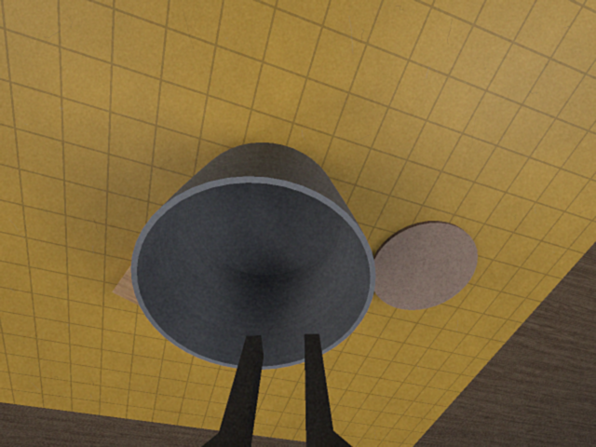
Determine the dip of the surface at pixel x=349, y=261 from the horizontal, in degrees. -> 87
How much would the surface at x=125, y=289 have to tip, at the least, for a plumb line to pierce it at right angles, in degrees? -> 0
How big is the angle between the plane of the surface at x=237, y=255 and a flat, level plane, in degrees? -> 0
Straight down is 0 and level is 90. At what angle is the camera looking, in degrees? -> 28
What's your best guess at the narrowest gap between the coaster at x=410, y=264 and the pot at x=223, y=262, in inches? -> 1.6
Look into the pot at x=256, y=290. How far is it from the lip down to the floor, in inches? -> 3.4
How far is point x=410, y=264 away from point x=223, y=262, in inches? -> 6.4
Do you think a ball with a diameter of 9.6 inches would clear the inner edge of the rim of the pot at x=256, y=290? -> No.
